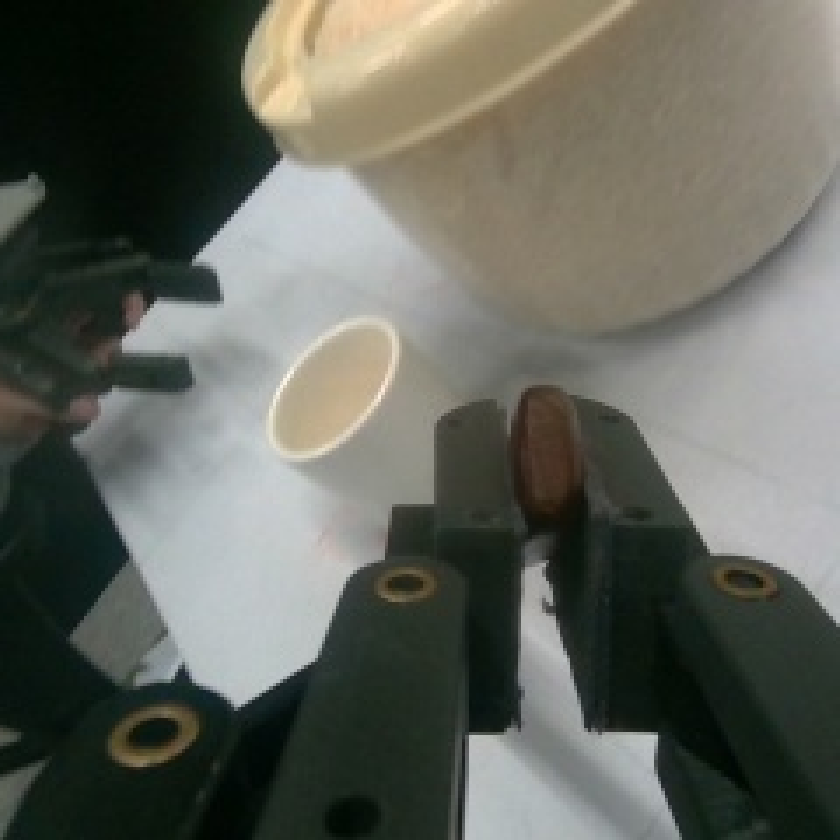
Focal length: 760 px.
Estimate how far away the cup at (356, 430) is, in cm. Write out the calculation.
Actual size ≈ 6.5 cm
Opposite edges: (341, 491), (385, 318)
Size in the image = √((385 − 341)² + (491 − 318)²) = 179 px
Distance = focal length × actual size ÷ size in the image = 760 × 6.5 ÷ 179 = 27.6 cm
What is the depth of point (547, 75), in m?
0.199
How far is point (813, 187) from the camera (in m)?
0.258
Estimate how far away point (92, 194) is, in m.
1.162
